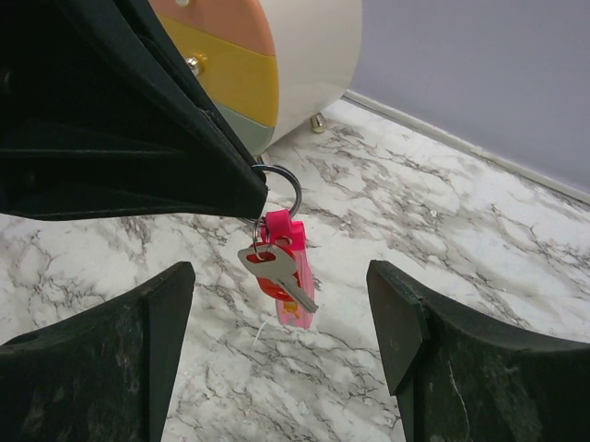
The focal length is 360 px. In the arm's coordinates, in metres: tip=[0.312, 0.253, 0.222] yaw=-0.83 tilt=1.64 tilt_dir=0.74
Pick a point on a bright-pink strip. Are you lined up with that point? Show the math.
Bright-pink strip: at (300, 281)
Where the gripper would land if it went straight down: (280, 274)
Error right in the image ≈ 0.008 m
Error up in the image ≈ 0.003 m
Image right, in the arm's axes = (cos(yaw), sin(yaw)) = (cos(-0.83), sin(-0.83)) = (0.675, -0.738)
Image up, in the arm's axes = (-sin(yaw), cos(yaw)) = (0.738, 0.675)
Move = error right × image right + error up × image up = 0.008 × (0.675, -0.738) + 0.003 × (0.738, 0.675) = (0.008, -0.004) m
New position = tip + move = (0.312, 0.253) + (0.008, -0.004) = (0.320, 0.249) m
Length of the move = √(0.008² + (-0.004)²) = 0.009 m
Lined up (within 0.02 m)? 0.009 < 0.02, so yes
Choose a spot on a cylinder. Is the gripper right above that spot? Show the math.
Cylinder: at (277, 64)
Where the gripper would land if it went straight down: (280, 274)
Error right in the image ≈ -0.005 m
Error up in the image ≈ 0.272 m
Image right, in the arm's axes = (cos(yaw), sin(yaw)) = (cos(-0.83), sin(-0.83)) = (0.675, -0.738)
Image up, in the arm's axes = (-sin(yaw), cos(yaw)) = (0.738, 0.675)
Move = error right × image right + error up × image up = -0.005 × (0.675, -0.738) + 0.272 × (0.738, 0.675) = (0.197, 0.187) m
New position = tip + move = (0.312, 0.253) + (0.197, 0.187) = (0.509, 0.440) m
Length of the move = √(0.197² + 0.187²) = 0.272 m
Lined up (within 0.02 m)? 0.272 ≥ 0.02, so no
